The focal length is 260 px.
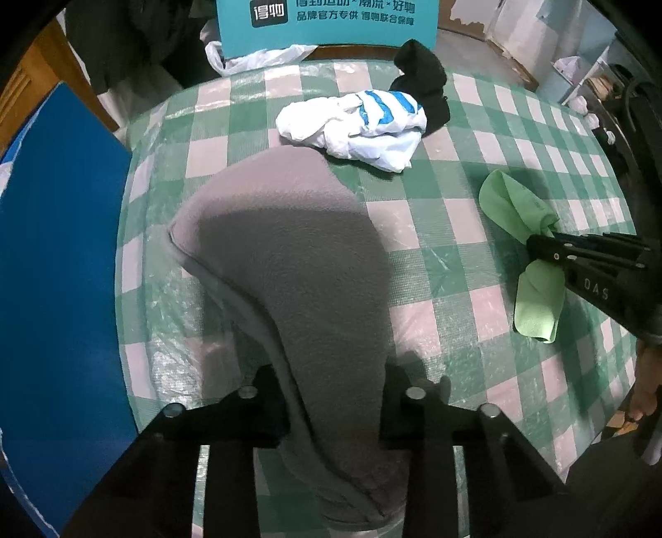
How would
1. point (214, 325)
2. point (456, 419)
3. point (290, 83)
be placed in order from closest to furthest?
1. point (456, 419)
2. point (214, 325)
3. point (290, 83)

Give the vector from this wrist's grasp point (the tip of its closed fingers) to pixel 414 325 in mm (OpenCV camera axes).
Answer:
(51, -7, 12)

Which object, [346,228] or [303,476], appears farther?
[346,228]

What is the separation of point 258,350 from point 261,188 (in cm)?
8.4

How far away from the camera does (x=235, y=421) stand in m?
0.065

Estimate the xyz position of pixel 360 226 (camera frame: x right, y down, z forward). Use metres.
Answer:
(0.013, -0.023, 0.108)

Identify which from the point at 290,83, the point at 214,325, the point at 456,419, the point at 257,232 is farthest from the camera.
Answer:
the point at 290,83

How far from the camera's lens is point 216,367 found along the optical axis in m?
0.121

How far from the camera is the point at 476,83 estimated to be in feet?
0.555

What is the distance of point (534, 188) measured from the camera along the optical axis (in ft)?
0.560

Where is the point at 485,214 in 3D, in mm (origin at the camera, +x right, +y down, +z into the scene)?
(118, -49, 163)

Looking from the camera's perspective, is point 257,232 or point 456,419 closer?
point 456,419

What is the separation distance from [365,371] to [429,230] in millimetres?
112

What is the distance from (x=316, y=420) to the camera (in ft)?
0.239

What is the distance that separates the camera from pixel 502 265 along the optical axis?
6.13 inches

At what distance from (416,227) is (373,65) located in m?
0.155

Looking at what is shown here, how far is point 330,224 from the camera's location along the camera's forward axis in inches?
4.18

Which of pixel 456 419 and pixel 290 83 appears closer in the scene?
pixel 456 419

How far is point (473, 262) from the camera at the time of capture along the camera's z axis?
0.507ft

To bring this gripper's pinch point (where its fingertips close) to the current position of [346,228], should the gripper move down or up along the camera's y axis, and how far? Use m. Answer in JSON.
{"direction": "up", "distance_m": 0.056}

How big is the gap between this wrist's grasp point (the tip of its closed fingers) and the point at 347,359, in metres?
0.050

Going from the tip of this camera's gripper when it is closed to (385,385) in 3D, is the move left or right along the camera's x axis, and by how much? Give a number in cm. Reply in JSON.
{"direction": "right", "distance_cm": 2.0}

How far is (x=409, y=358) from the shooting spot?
0.453 ft

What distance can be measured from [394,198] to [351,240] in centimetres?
7.5

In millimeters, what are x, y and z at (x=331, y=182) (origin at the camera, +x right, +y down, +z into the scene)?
(1, -50, 124)

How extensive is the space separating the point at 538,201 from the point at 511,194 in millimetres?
27

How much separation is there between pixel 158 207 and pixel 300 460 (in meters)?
0.162
